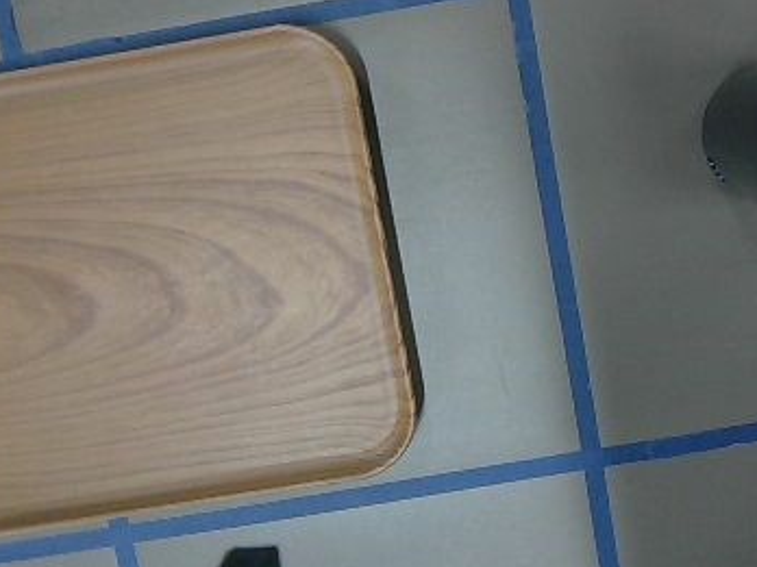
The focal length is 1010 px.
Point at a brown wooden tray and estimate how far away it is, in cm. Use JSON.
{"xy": [98, 292], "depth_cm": 49.6}
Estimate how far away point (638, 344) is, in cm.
49.9
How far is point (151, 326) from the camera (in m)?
0.50
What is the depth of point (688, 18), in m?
0.48
